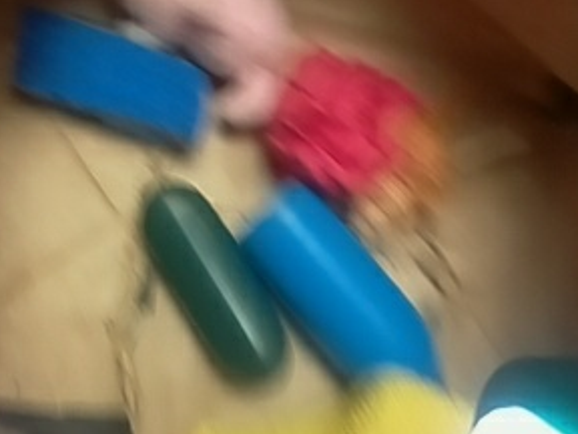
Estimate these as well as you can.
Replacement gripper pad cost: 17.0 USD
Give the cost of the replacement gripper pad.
17.0 USD
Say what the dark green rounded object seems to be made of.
It looks like smooth, slightly shiny plastic.
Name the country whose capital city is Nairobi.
Nairobi is the capital of Kenya.
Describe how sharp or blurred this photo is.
The whole photo is quite blurry, as if the camera was moving.
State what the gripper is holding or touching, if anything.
It isn't clear that the gripper is holding anything, though a yellow shape at the bottom edge meets the end of a blue object.
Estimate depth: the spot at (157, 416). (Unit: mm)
~213 mm
